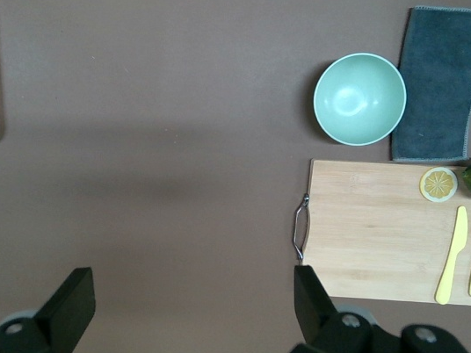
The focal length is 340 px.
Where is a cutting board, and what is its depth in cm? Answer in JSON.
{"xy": [378, 242], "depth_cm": 56.1}
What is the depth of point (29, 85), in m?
0.551
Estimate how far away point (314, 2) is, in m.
0.520
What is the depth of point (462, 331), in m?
0.587
